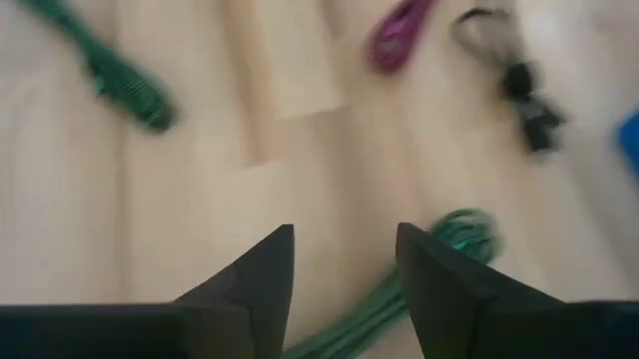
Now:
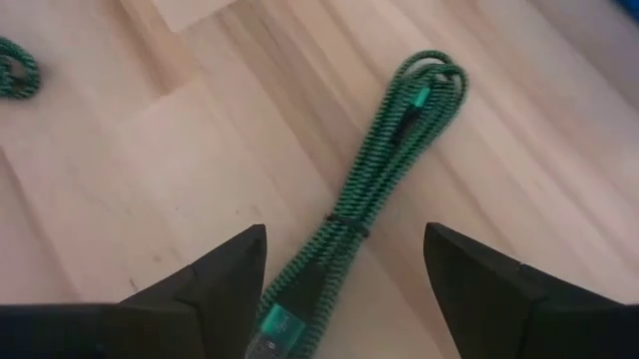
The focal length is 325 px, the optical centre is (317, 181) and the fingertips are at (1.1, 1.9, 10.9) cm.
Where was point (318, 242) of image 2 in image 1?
[321, 343]
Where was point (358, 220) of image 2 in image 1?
[358, 339]
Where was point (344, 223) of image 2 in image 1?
[346, 337]
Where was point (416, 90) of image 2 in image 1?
[458, 237]
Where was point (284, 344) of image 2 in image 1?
out of view
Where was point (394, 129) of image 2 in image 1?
[413, 270]
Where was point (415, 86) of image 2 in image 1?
[458, 234]
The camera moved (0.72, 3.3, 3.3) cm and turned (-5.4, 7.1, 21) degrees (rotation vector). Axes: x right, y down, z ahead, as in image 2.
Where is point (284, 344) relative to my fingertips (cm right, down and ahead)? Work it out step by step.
Same point in image 1: out of view, so can't triangulate
Estimated depth ~ 11.5 cm
Right of the camera = (x - centre x) * depth / focal length = (284 - 317) * 11.5 / 325 = -1.2 cm
Down from the camera = (y - centre y) * depth / focal length = (344 - 181) * 11.5 / 325 = 5.8 cm
Offset = (right, down, depth) - fingertips = (-1.2, 5.8, 11.5) - (1.1, 1.9, 10.9) = (-2.3, 3.9, 0.6) cm
If I closed now, would that point be between the fingertips? no
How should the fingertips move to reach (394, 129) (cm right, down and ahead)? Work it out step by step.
Same point in image 1: (413, 270)
Lens distortion: small
Corrected for the turn = (413, 270) rotated by (5.4, -7.1, -21) degrees = (389, 205)
Shift in y = 205 - 129 = 76 px
Pixels from centre = 205 - 181 = 24 px
Depth = (focal length * move down - pixels from centre * move ahead) / shift = (325 * 3.3 - 24 * 3.3) / 76 = (1072.5 - 79.2) / 76 = 993.3 / 76 = 13.1 cm
Right of the camera = (x - centre x) * depth / focal length = (394 - 317) * 13.1 / 325 = 3.1 cm
Down from the camera = (y - centre y) * depth / focal length = (129 - 181) * 13.1 / 325 = -2.1 cm
Offset = (right, down, depth) - fingertips = (3.1, -2.1, 13.1) - (1.1, 1.9, 10.9) = (2.0, -4.0, 2.2) cm
If I closed now, would that point be between the fingertips? no
